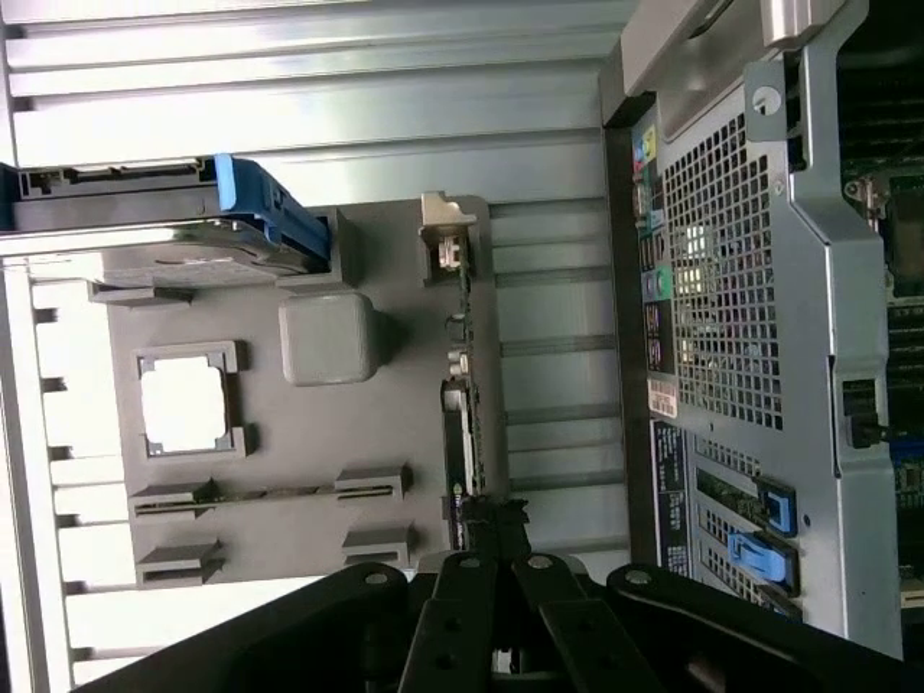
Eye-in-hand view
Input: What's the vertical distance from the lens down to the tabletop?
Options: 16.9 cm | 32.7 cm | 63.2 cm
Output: 32.7 cm
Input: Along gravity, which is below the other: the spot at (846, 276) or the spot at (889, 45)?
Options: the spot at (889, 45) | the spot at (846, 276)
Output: the spot at (889, 45)
